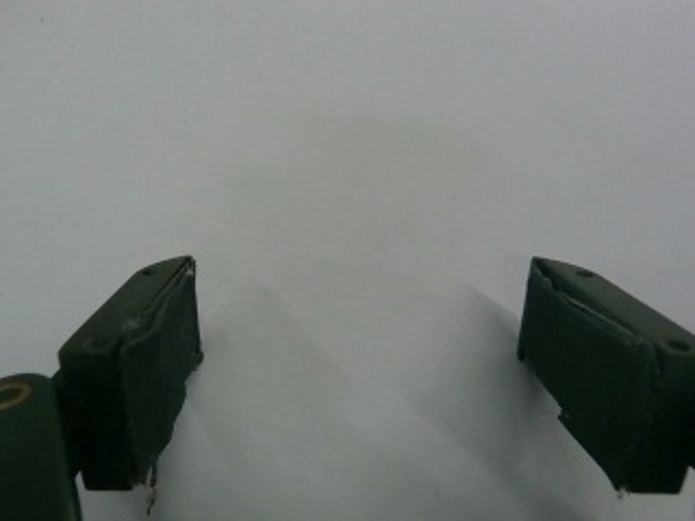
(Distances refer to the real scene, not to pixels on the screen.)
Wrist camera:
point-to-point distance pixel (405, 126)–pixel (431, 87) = 2.0 centimetres
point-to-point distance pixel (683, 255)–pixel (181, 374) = 12.3 centimetres
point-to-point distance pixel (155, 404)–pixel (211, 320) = 3.8 centimetres
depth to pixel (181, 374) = 8.0 centimetres
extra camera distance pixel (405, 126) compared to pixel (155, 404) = 7.0 centimetres
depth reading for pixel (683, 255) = 12.4 centimetres
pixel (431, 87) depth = 15.0 centimetres
